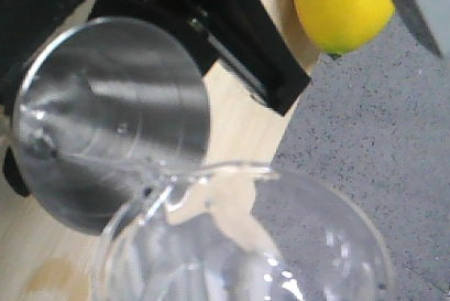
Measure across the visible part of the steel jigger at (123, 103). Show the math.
True span ≈ 4.7 cm
Edge pixels: (21, 174), (190, 57)
Apparent span = √((190 − 21)² + (174 − 57)²) = 206 px
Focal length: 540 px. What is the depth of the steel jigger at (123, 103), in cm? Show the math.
Depth = focal length × true span / apparent span = 540 × 4.7 / 206 = 12.3 cm
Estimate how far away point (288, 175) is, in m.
0.116
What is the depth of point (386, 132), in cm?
46.5
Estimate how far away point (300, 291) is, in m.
0.128
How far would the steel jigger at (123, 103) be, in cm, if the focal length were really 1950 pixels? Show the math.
Depth = focal length × true span / apparent span = 1950 × 4.7 / 206 = 44.5 cm
